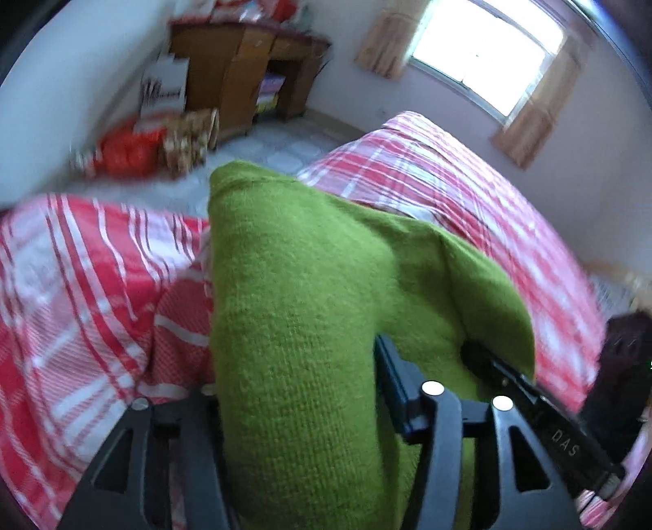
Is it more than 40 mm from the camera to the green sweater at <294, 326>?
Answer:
yes
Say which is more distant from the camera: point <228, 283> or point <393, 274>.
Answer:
point <393, 274>
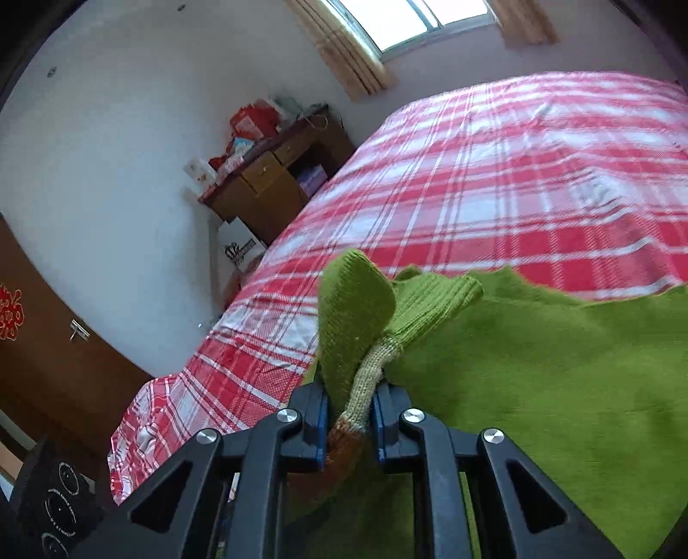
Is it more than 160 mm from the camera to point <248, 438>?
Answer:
no
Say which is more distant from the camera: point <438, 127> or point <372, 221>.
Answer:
point <438, 127>
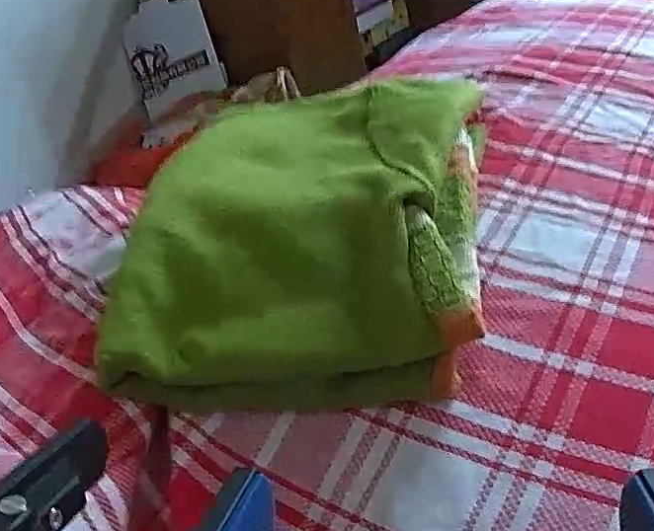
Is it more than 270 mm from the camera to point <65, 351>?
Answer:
yes
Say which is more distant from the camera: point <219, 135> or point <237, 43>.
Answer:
point <237, 43>
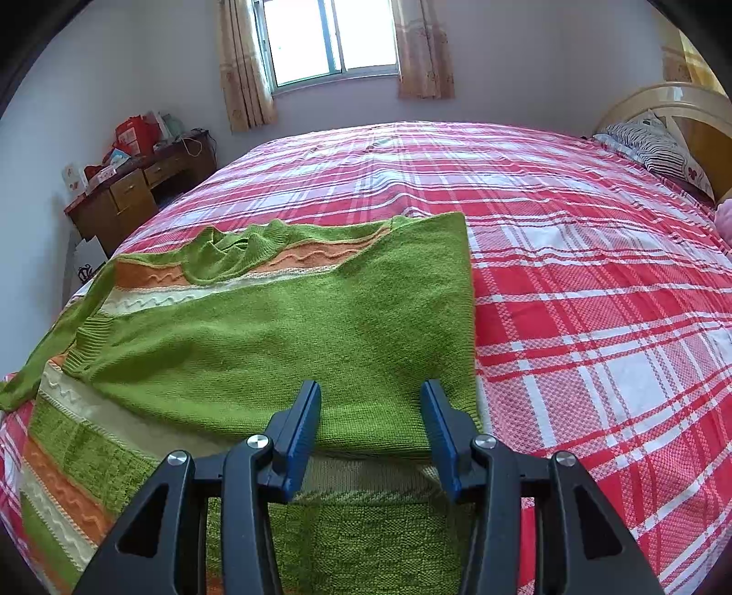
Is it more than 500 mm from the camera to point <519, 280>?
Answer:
no
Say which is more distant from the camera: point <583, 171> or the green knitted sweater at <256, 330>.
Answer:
point <583, 171>
